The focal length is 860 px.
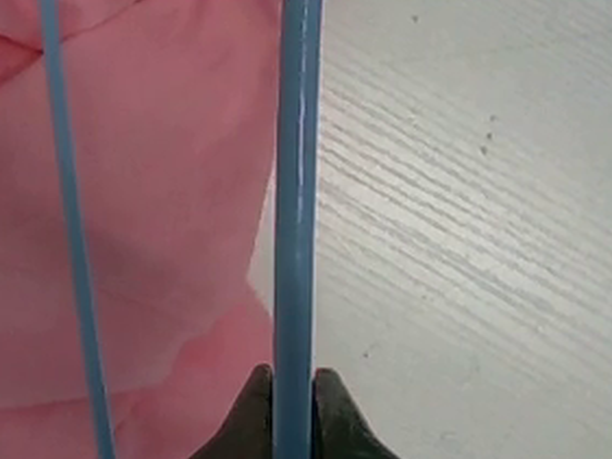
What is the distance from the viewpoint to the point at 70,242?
0.242 m

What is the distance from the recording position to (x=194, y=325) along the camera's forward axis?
0.253 meters

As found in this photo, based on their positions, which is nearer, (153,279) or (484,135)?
(153,279)

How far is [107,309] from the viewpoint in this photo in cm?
25.0

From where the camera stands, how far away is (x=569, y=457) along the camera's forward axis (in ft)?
0.939

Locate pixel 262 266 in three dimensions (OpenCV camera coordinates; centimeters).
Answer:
(-1.4, 1.2, 26.9)

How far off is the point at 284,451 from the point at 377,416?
0.183 m

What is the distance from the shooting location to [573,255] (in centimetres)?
28.2

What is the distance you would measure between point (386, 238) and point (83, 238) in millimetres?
95

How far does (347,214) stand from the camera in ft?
0.898

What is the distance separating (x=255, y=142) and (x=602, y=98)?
11.6 cm

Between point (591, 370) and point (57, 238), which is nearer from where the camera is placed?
point (57, 238)

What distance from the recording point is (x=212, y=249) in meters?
0.251

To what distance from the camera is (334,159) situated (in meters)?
0.272

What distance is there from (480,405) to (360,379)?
1.63 inches

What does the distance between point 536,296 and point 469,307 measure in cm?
2.3

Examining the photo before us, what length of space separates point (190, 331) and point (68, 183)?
5.6cm

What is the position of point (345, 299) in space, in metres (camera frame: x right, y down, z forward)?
(0.012, 0.023, 0.275)

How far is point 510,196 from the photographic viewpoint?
0.279 metres

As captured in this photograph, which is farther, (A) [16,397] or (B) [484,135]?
(B) [484,135]

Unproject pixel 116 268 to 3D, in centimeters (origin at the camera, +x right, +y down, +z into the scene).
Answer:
(-5.6, 1.2, 24.8)
